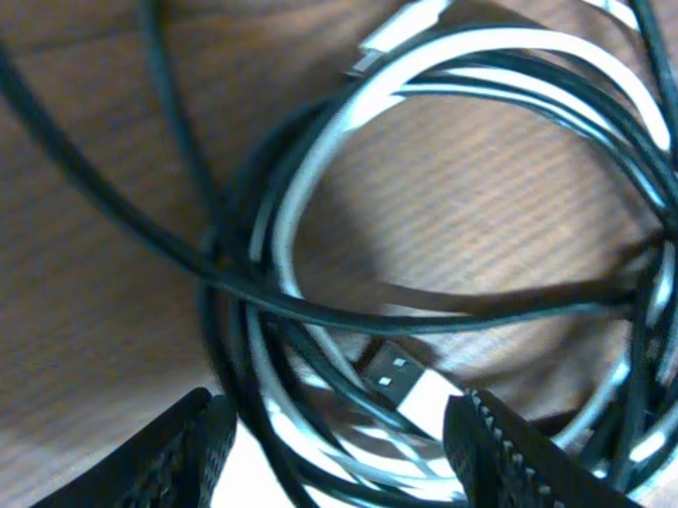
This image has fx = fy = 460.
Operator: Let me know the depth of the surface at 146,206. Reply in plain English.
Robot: The z-distance from the camera to the surface at 146,206 is 10.6 centimeters.
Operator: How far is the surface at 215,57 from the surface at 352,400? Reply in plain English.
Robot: A straight line from the surface at 215,57 to the surface at 352,400 would be 8.8 centimeters long.
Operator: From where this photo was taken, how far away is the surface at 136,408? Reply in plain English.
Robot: The image puts the surface at 136,408 at a depth of 11.0 centimeters.
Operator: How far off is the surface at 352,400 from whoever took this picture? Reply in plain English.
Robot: Judging by eye, the surface at 352,400 is 11.2 centimeters from the camera.
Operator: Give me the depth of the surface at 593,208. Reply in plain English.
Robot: The camera is separated from the surface at 593,208 by 13.4 centimeters.
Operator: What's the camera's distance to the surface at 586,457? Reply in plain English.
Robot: Measured from the camera, the surface at 586,457 is 11.4 centimeters away.
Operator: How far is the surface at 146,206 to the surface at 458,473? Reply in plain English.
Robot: The distance of the surface at 146,206 from the surface at 458,473 is about 9.1 centimeters.
